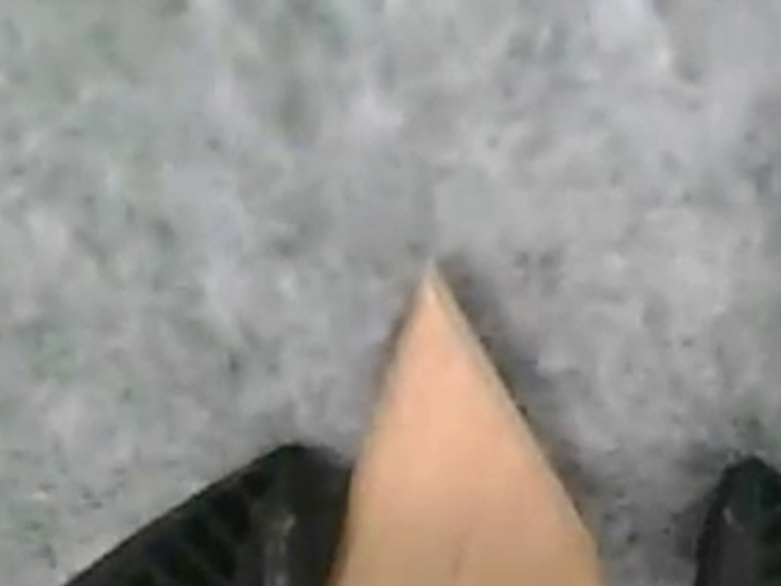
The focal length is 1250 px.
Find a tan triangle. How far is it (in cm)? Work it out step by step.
Position in the image: (464, 553)
Edge pixels: (350, 494), (600, 574)
Span in the image = sqrt((600 - 350)^2 + (574 - 494)^2) = 262 px
Physical span ≈ 2.4 cm
Depth = focal length * physical span / span in the image = 1250 * 2.4 / 262 = 11.5 cm
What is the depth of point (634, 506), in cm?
11.7
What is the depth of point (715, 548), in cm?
11.1
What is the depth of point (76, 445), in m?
0.112
